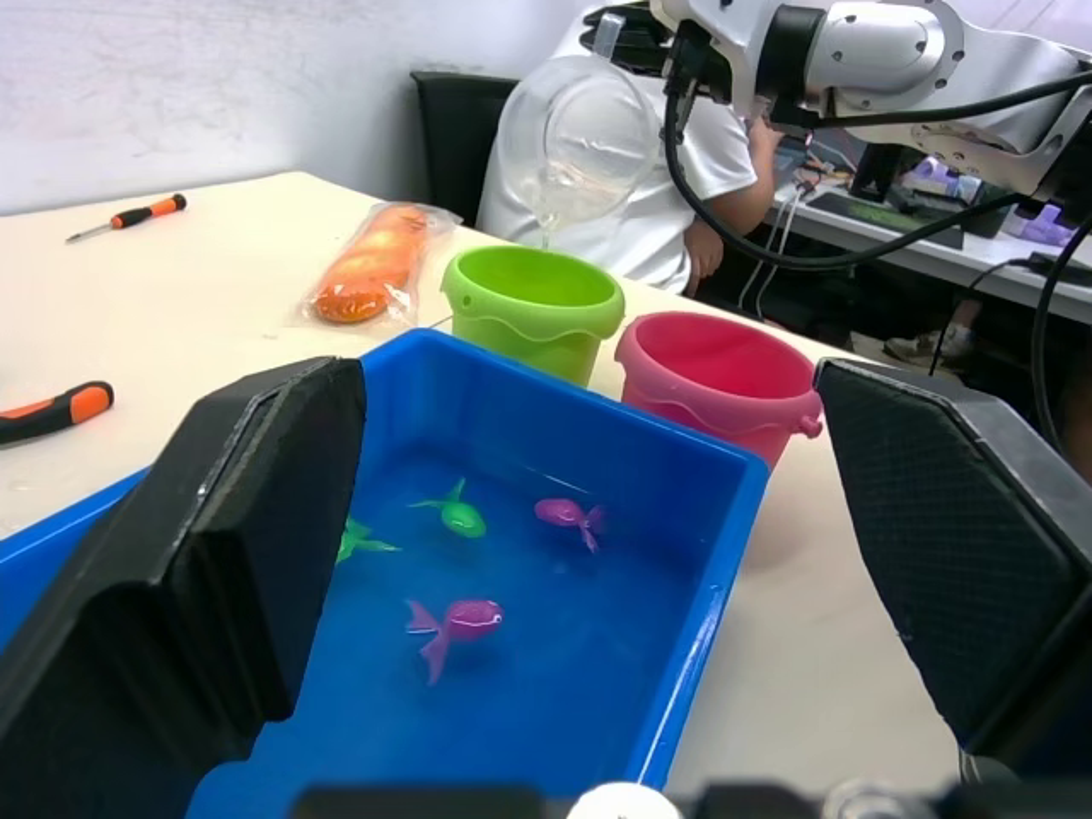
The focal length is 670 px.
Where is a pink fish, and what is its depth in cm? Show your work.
Location: (555, 511)
Opposite edges: (539, 517), (601, 530)
Apparent span = sqrt((601 - 539)**2 + (530 - 517)**2) = 63 px
Physical span ~ 3.2 cm
Depth = focal length * physical span / apparent span = 670 * 3.2 / 63 = 34.0 cm
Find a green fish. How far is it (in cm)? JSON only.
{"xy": [461, 516], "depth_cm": 32.9}
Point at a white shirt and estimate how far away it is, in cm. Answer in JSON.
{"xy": [635, 243], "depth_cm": 96.8}
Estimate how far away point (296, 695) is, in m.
0.072
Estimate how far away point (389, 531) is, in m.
0.319
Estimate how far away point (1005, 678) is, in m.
0.062
